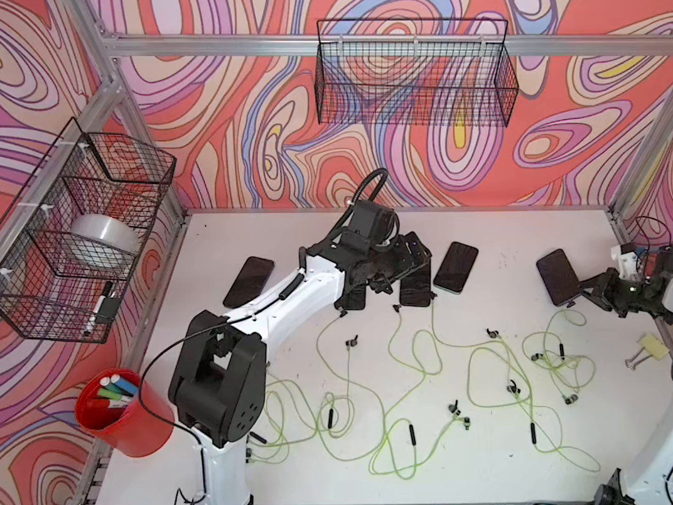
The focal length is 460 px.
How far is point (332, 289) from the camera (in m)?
0.626
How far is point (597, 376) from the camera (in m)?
0.938
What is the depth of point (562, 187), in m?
1.229
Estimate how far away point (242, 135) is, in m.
1.098
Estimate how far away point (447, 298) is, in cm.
106.2
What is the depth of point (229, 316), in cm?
52.7
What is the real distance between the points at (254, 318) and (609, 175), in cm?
103.7
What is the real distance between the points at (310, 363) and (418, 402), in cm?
23.3
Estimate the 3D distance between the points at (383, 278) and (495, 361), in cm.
33.9
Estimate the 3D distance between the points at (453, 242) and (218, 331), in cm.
73.1
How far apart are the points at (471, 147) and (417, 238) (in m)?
0.419
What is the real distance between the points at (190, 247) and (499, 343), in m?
0.801
